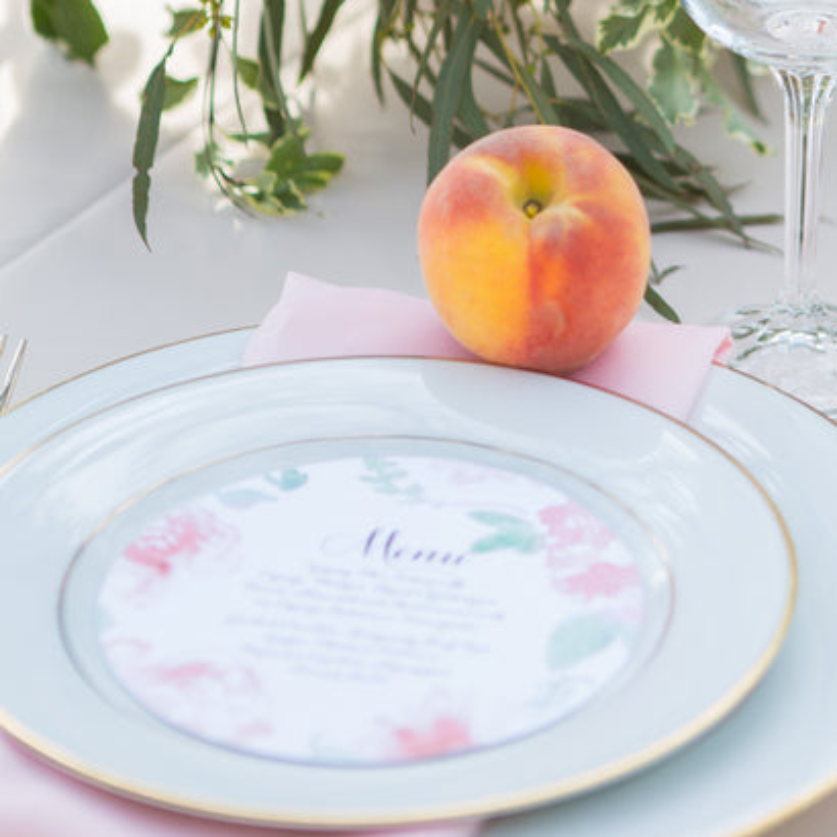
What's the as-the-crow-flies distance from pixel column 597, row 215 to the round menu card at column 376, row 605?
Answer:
~0.150 m
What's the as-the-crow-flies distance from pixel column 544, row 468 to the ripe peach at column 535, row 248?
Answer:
~0.074 m
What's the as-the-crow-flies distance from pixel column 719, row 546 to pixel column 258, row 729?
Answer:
~0.124 m
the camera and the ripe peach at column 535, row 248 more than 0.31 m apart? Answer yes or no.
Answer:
Yes
